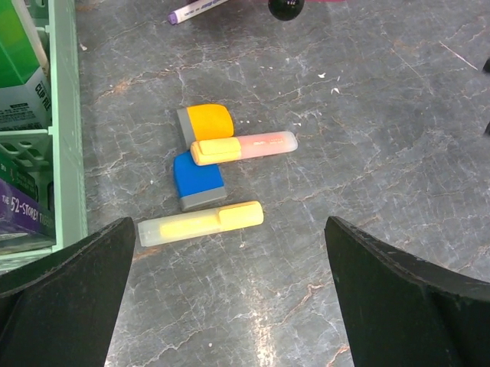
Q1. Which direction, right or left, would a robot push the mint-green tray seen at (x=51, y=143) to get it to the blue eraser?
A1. right

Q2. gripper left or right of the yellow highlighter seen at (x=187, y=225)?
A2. right

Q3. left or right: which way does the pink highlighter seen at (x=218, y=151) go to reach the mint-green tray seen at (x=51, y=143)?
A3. left

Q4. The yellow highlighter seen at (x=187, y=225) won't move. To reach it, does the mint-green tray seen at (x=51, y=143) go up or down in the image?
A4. down

